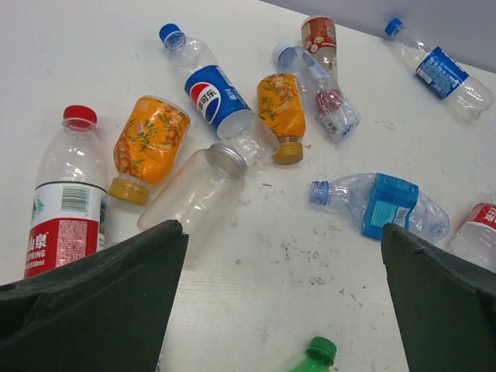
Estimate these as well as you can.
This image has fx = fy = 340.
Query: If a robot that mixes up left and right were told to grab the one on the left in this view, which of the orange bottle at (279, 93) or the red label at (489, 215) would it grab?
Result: the red label
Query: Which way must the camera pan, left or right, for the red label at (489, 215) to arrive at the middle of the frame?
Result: right
